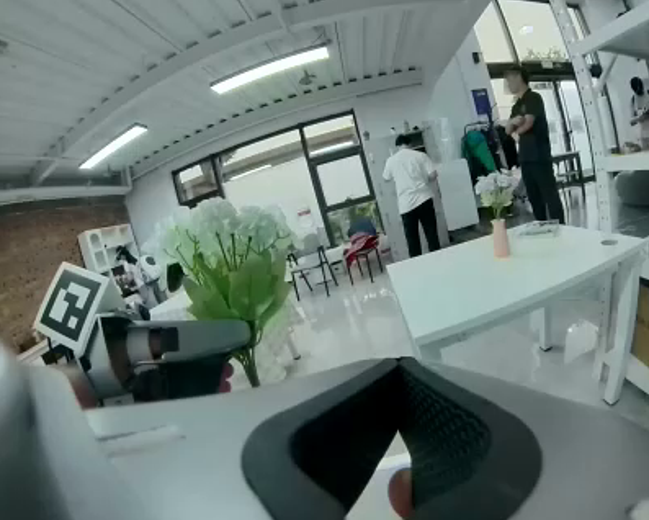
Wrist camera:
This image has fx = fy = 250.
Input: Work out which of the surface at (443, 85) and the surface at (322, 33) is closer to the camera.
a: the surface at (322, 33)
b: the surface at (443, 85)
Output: a
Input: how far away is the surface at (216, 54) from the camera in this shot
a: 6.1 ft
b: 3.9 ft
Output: a
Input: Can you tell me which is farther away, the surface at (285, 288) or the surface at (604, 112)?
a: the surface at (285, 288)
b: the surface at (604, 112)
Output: b
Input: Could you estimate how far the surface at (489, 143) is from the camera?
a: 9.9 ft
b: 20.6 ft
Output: a
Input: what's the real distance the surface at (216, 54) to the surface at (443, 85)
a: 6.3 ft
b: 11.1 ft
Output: b
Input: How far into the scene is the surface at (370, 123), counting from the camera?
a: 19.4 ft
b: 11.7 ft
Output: b
